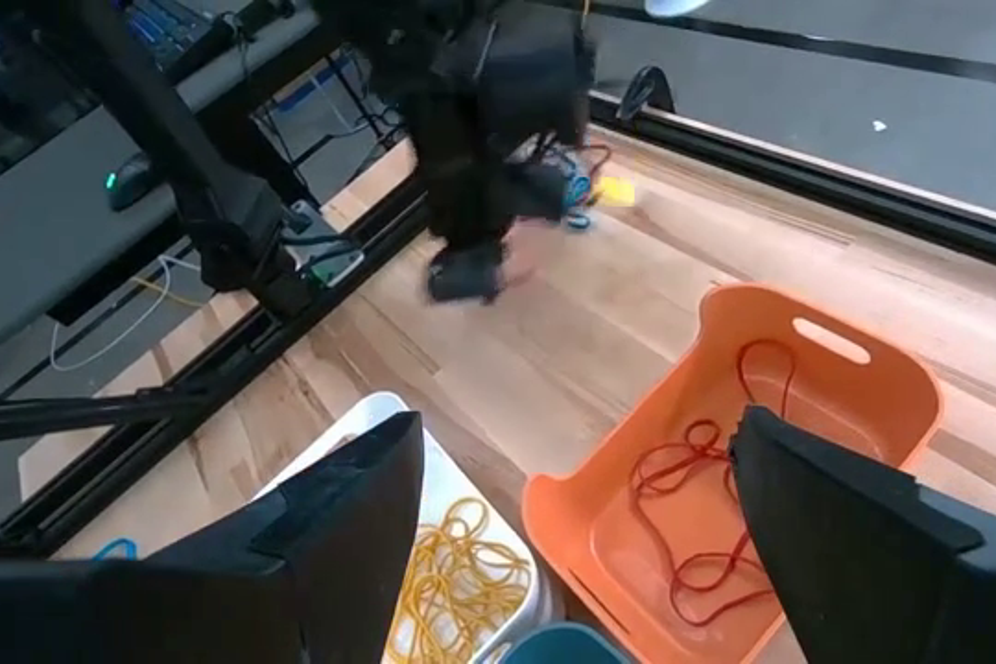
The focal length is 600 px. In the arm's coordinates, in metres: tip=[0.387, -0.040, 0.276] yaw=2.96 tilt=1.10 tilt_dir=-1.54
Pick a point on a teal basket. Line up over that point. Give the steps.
Teal basket: at (572, 635)
Going straight down, the gripper lands: below the image
Offset right in the image ≈ -0.076 m
Offset up in the image ≈ 0.017 m
Image right, in the arm's axes = (cos(yaw), sin(yaw)) = (cos(2.96), sin(2.96)) = (-0.984, 0.181)
Image up, in the arm's axes = (-sin(yaw), cos(yaw)) = (-0.181, -0.984)
Move = offset right * image right + offset up * image up = -0.076 * (-0.984, 0.181) + 0.017 * (-0.181, -0.984) = (0.072, -0.030) m
Target = tip + move = (0.387, -0.040) + (0.072, -0.030) = (0.459, -0.070) m
Length of the move = sqrt(0.072^2 + (-0.030)^2) = 0.078 m
Lined up to begin with (within 0.02 m)? 0.078 >= 0.02, so no
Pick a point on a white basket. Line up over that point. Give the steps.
White basket: at (449, 486)
Going straight down, the gripper lands: below the image
Offset right in the image ≈ -0.190 m
Offset up in the image ≈ 0.143 m
Image right, in the arm's axes = (cos(yaw), sin(yaw)) = (cos(2.96), sin(2.96)) = (-0.984, 0.181)
Image up, in the arm's axes = (-sin(yaw), cos(yaw)) = (-0.181, -0.984)
Move = offset right * image right + offset up * image up = -0.190 * (-0.984, 0.181) + 0.143 * (-0.181, -0.984) = (0.161, -0.175) m
Target = tip + move = (0.387, -0.040) + (0.161, -0.175) = (0.548, -0.215) m
Length of the move = sqrt(0.161^2 + (-0.175)^2) = 0.238 m
Lined up to begin with (within 0.02 m)? 0.238 >= 0.02, so no
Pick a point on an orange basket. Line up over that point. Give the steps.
Orange basket: at (858, 390)
Going straight down, the gripper lands: below the image
Offset right in the image ≈ 0.094 m
Offset up in the image ≈ 0.145 m
Image right, in the arm's axes = (cos(yaw), sin(yaw)) = (cos(2.96), sin(2.96)) = (-0.984, 0.181)
Image up, in the arm's axes = (-sin(yaw), cos(yaw)) = (-0.181, -0.984)
Move = offset right * image right + offset up * image up = 0.094 * (-0.984, 0.181) + 0.145 * (-0.181, -0.984) = (-0.119, -0.126) m
Target = tip + move = (0.387, -0.040) + (-0.119, -0.126) = (0.268, -0.166) m
Length of the move = sqrt((-0.119)^2 + (-0.126)^2) = 0.173 m
Lined up to begin with (within 0.02 m)? 0.173 >= 0.02, so no
